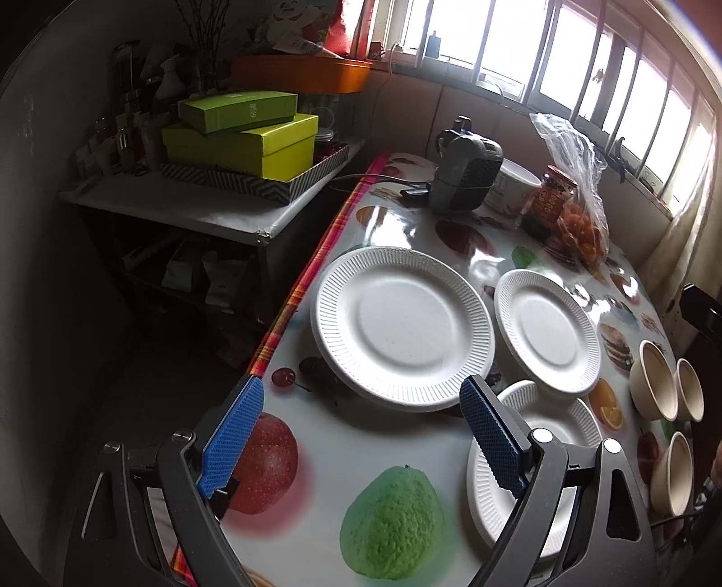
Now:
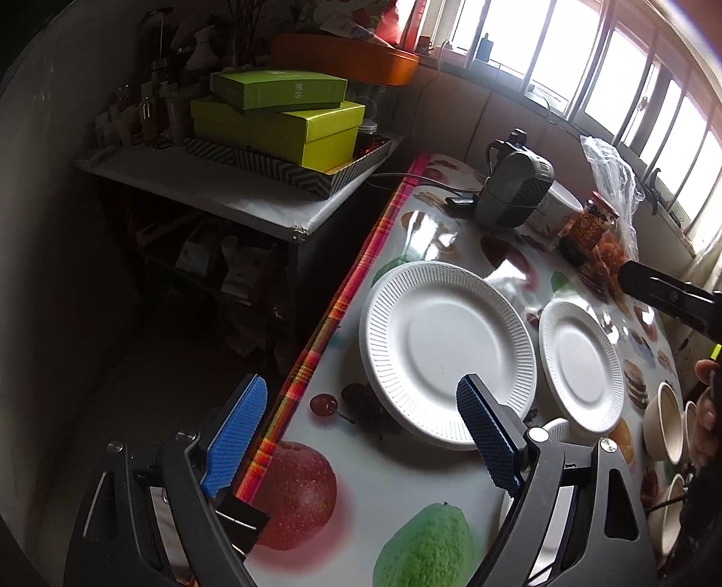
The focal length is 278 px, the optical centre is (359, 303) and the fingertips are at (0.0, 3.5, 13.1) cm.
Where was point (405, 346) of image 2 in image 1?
[356, 322]
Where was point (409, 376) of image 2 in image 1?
[361, 348]
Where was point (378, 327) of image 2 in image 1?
[328, 305]
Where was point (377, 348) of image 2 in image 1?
[328, 324]
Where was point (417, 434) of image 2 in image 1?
[371, 399]
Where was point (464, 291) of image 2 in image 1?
[414, 270]
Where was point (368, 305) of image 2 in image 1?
[318, 288]
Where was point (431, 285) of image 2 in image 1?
[380, 266]
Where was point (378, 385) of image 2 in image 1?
[330, 358]
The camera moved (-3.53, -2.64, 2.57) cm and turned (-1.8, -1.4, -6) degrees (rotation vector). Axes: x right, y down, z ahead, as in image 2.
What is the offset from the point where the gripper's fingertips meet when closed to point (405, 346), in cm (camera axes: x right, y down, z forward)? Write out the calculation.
Same point in image 1: (356, 322)
Lens distortion: small
Corrected for the turn = (356, 322) rotated by (1.8, 1.4, 6) degrees = (361, 313)
Parallax in x = 361 − 405 = -44 px
Pixels from centre = 361 − 359 = 2 px
Depth = (focal length × move right − pixels from centre × move ahead) ÷ parallax = (278 × (-3.53) − 2 × 2.57) ÷ (-44) = (-981.34 − 5.14) ÷ (-44) = -986.48 ÷ (-44) = 22.4 cm
Right of the camera = (x − centre x) × depth ÷ focal length = (405 − 359) × 22.4 ÷ 278 = 3.7 cm
Down from the camera = (y − centre y) × depth ÷ focal length = (346 − 303) × 22.4 ÷ 278 = 3.5 cm
From the fingertips = (right, down, depth) − fingertips = (3.7, 3.5, 22.4) − (0.0, 3.5, 13.1) = (3.7, 0.0, 9.3) cm
Would the fingertips close on that exact spot? no
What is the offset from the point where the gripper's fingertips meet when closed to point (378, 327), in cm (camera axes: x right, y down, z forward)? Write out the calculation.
Same point in image 1: (328, 305)
Lens distortion: small
Corrected for the turn = (328, 305) rotated by (1.8, 1.4, 6) degrees = (335, 293)
Parallax in x = 335 − 378 = -43 px
Pixels from centre = 335 − 359 = -24 px
Depth = (focal length × move right − pixels from centre × move ahead) ÷ parallax = (278 × (-3.53) − (-24) × 2.57) ÷ (-43) = (-981.34 − (-61.68)) ÷ (-43) = -919.66 ÷ (-43) = 21.4 cm
Right of the camera = (x − centre x) × depth ÷ focal length = (378 − 359) × 21.4 ÷ 278 = 1.5 cm
Down from the camera = (y − centre y) × depth ÷ focal length = (327 − 303) × 21.4 ÷ 278 = 1.8 cm
From the fingertips = (right, down, depth) − fingertips = (1.5, 1.8, 21.4) − (0.0, 3.5, 13.1) = (1.5, -1.7, 8.3) cm
Would the fingertips close on that exact spot? no
